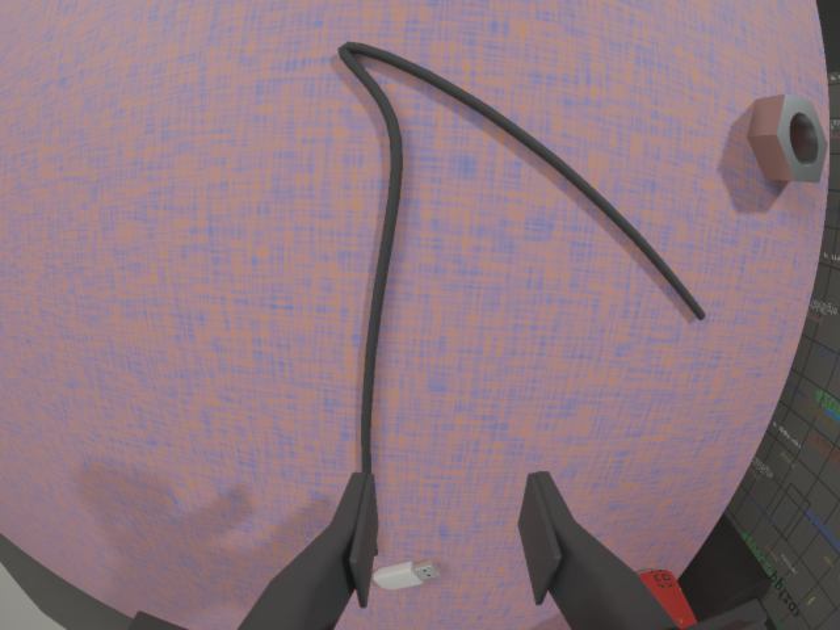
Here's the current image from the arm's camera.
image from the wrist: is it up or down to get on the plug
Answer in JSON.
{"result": "down"}

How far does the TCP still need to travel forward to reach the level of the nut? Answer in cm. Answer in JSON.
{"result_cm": 5}

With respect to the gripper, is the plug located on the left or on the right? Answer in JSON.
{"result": "left"}

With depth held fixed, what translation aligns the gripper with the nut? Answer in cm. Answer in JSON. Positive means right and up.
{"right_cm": 14, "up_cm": 11}

